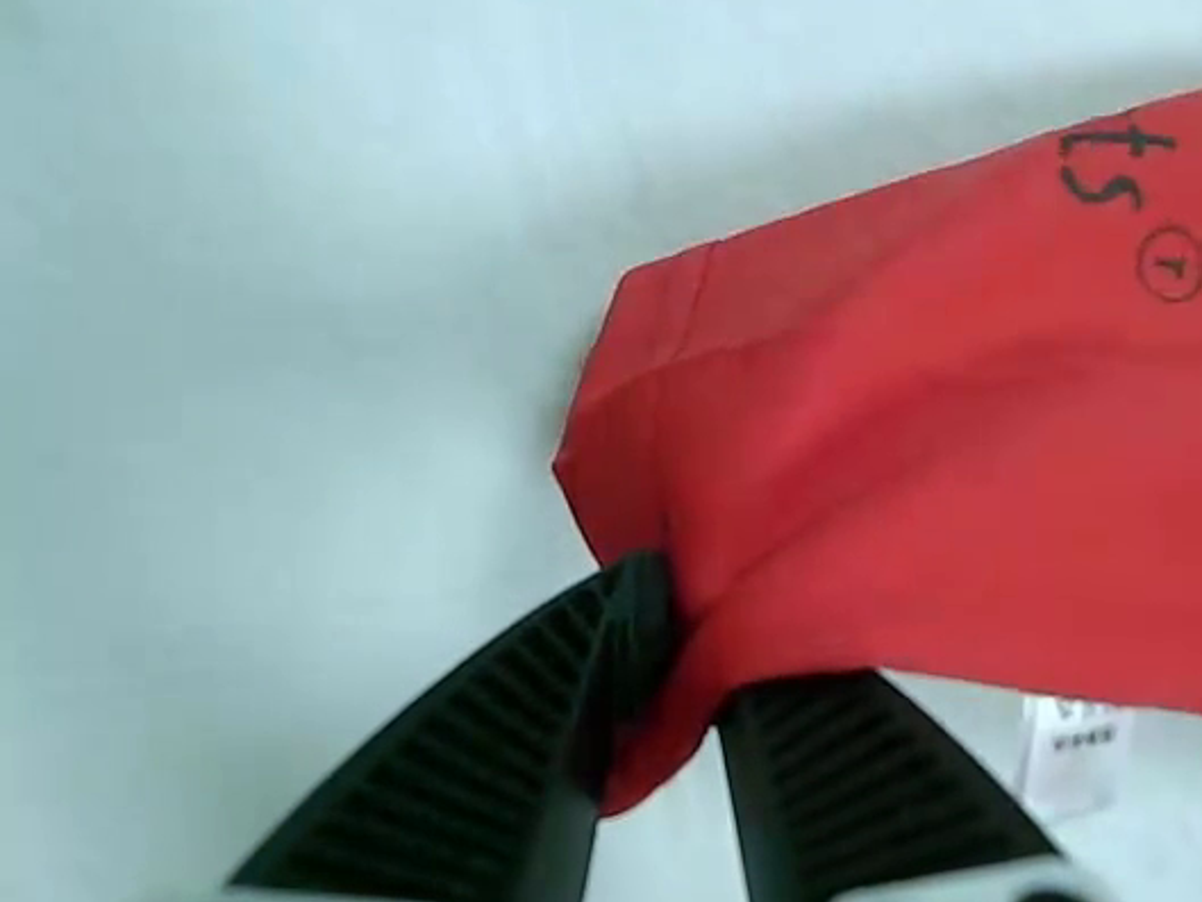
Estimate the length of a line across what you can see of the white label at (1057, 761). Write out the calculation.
Real size: about 2.1 cm
Opposite edges: (1023, 757), (1122, 770)
Size in the image = sqrt((1122 - 1023)^2 + (770 - 757)^2) = 100 px
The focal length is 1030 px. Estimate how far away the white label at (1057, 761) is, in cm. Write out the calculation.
Distance = focal length * real size / size in the image = 1030 * 2.1 / 100 = 21.6 cm
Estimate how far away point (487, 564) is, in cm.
21.8
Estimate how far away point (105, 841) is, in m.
0.245
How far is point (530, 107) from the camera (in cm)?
20.1
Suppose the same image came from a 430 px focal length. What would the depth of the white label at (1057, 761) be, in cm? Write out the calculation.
Distance = focal length * real size / size in the image = 430 * 2.1 / 100 = 9.0 cm
